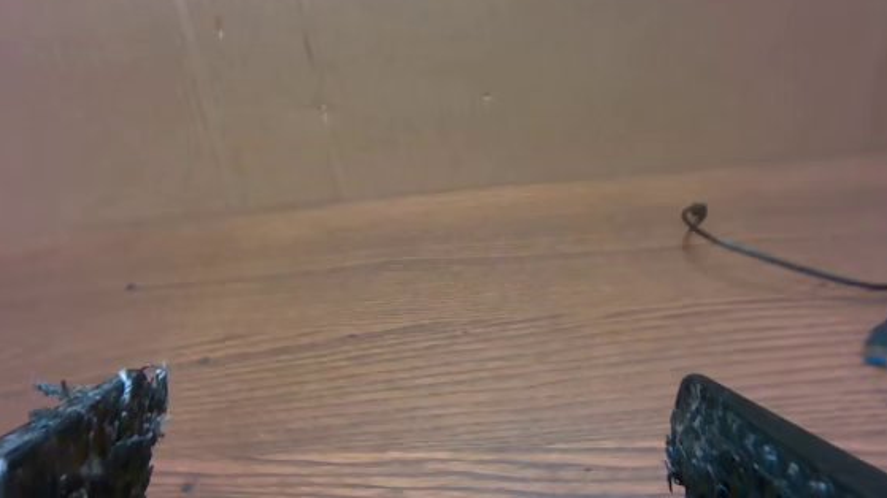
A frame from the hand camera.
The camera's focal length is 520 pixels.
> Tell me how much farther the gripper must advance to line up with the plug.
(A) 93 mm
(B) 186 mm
(B) 186 mm
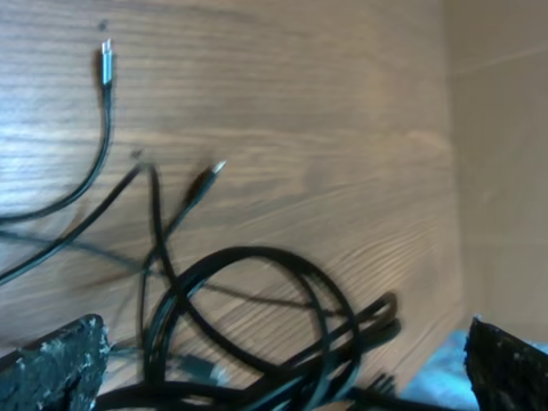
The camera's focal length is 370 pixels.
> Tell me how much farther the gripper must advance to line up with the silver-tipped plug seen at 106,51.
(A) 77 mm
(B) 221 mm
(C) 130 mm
(B) 221 mm
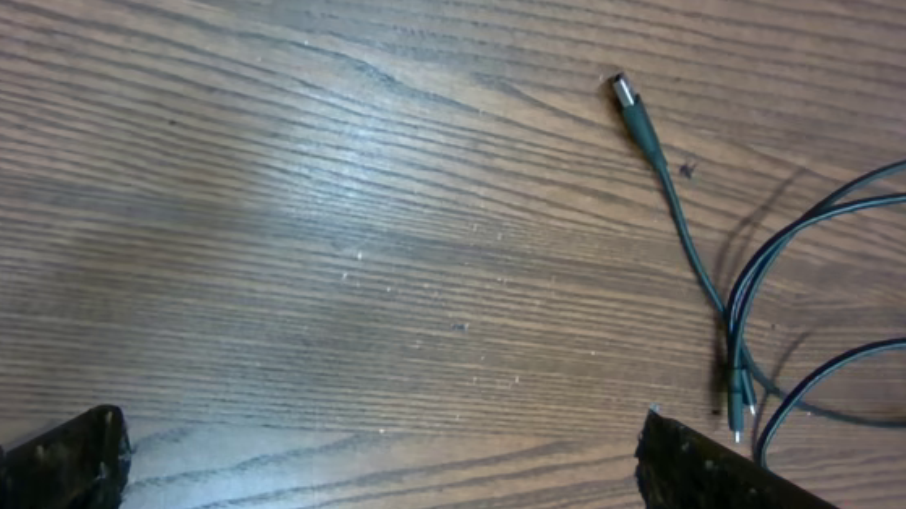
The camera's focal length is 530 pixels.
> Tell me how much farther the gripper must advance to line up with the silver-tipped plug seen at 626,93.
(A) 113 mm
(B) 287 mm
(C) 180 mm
(C) 180 mm
